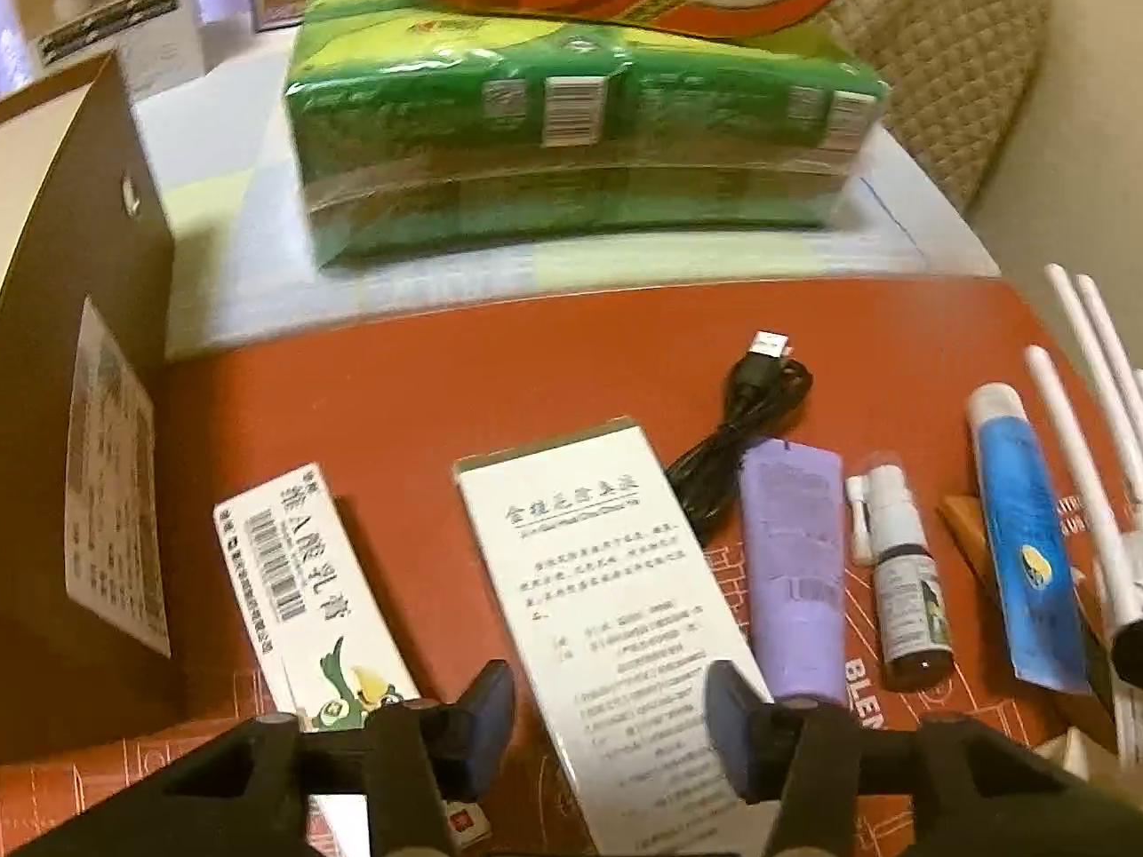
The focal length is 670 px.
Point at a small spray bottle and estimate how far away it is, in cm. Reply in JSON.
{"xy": [899, 589], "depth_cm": 21.1}
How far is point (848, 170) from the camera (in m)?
0.286
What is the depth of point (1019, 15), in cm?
51.0
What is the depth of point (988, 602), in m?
0.238
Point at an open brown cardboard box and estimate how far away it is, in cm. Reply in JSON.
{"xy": [53, 447], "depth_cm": 12.3}
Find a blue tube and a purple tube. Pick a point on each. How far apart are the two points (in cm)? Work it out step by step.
Blue tube: at (1024, 552), depth ≈ 22.2 cm
Purple tube: at (790, 570), depth ≈ 20.6 cm
Gap across the image ≈ 10.3 cm
Depth gap = 22.2 - 20.6 = 1.6 cm
Straight-line distance = √(gap across the image² + depth gap²) = √(10.3² + 1.6²) = 10.4 cm
